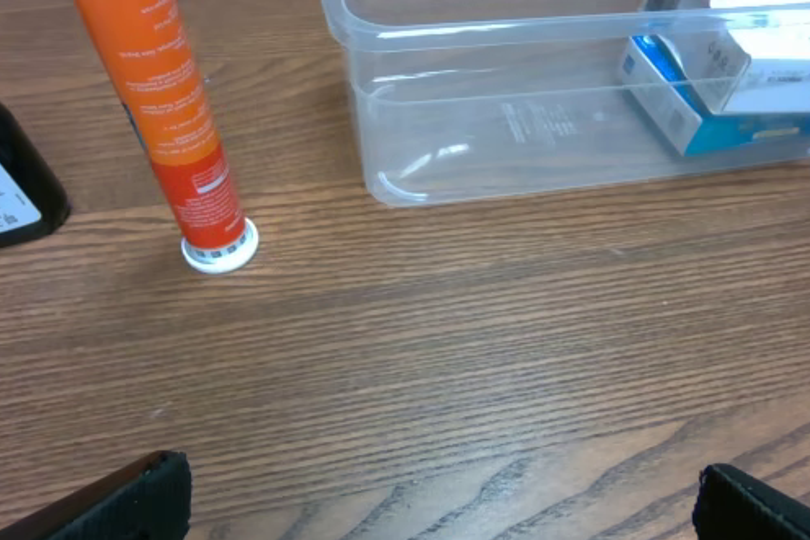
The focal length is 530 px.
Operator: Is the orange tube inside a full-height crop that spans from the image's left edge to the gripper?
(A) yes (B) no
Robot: (A)
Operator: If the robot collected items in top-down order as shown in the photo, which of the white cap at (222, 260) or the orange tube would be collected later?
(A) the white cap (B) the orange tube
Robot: (A)
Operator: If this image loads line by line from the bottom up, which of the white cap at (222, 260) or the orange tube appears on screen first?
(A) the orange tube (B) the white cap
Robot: (B)
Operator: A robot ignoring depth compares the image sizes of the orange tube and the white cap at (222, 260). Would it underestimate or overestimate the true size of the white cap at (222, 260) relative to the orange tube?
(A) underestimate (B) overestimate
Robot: (A)
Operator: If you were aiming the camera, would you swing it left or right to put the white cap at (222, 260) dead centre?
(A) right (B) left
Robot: (B)
